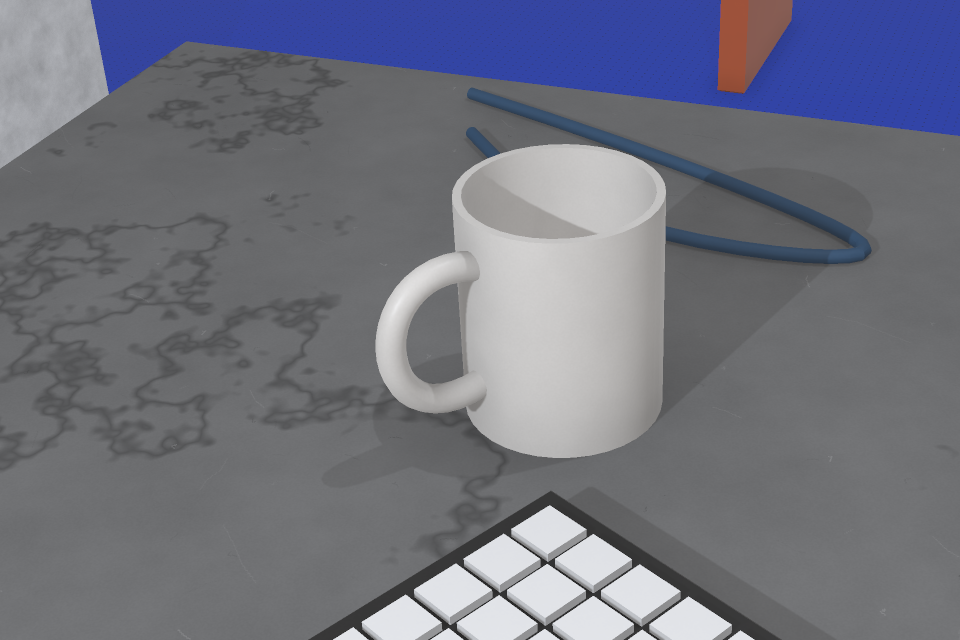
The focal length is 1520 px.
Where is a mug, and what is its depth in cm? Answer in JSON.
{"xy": [547, 302], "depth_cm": 48.1}
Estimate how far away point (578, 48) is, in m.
3.054
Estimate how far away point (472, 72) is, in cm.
297.7
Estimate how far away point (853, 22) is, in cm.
309.8
